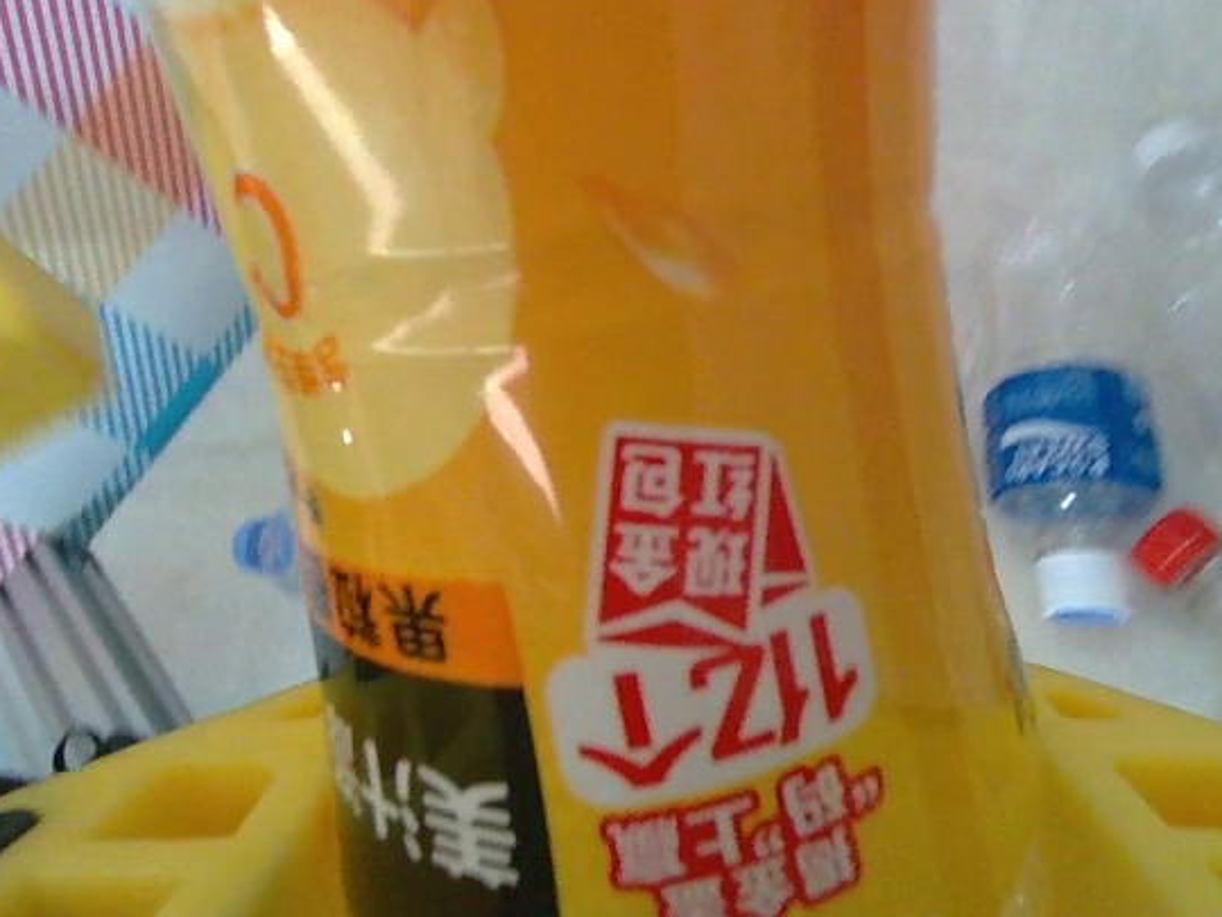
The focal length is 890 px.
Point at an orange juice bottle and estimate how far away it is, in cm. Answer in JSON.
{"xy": [557, 112], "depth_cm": 5.0}
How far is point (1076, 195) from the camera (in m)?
0.434
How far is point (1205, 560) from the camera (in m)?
0.307
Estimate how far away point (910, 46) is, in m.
0.061
